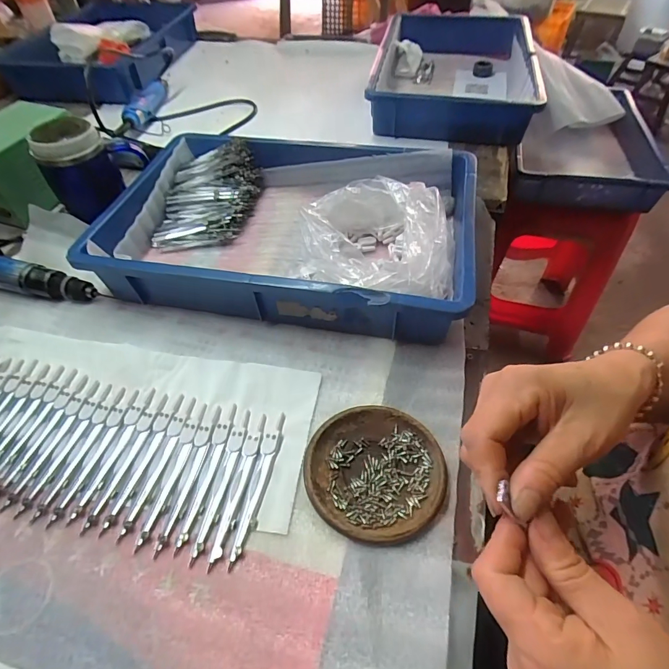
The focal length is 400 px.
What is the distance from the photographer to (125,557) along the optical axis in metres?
0.318

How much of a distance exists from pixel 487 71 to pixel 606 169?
359 millimetres

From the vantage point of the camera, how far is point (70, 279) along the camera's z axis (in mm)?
492

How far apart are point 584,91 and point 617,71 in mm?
1611

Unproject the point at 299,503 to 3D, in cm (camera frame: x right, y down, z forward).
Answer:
(-2.9, 14.1, 33.4)

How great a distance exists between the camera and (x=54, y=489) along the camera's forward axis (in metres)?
0.353

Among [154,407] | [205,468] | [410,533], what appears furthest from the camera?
[154,407]

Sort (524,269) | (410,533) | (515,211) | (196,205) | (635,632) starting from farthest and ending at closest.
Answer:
(524,269)
(515,211)
(196,205)
(410,533)
(635,632)

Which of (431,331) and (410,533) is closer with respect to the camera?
(410,533)

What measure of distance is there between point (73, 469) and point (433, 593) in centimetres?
32.1

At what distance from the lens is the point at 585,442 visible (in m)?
0.211

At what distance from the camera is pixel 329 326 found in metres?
0.439

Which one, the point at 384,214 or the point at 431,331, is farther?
the point at 384,214

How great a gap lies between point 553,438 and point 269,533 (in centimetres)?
22.6

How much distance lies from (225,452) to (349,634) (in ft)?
0.561

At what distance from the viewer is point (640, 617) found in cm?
18.0

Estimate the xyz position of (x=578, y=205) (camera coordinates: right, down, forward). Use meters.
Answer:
(0.497, -0.263, 0.818)

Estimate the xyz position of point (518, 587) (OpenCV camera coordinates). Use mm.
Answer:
(89, 123, 194)

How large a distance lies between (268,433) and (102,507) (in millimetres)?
150

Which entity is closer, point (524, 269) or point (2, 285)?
point (2, 285)

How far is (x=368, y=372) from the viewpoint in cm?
40.9

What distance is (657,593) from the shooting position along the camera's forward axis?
0.816ft

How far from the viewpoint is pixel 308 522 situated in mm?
326
